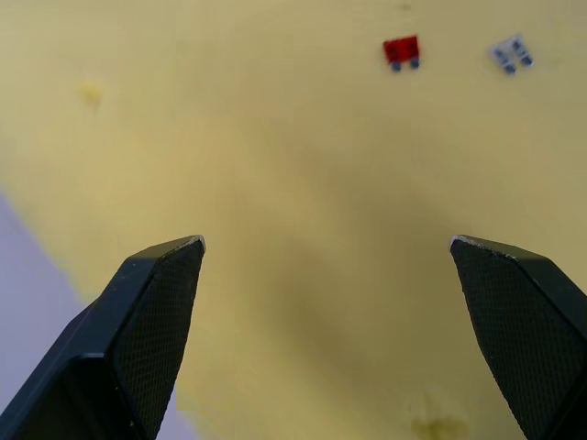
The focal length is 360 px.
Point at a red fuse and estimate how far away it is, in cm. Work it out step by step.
Pixel: (402, 50)
Edge pixels: (386, 56), (419, 51)
Size in the image = √((419 - 386)² + (56 - 51)²) = 33 px
Actual size ≈ 1.8 cm
Distance = focal length · actual size / size in the image = 360 · 1.8 / 33 = 19.6 cm
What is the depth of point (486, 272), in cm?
8.4
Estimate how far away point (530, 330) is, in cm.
6.8
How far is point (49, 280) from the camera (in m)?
0.191
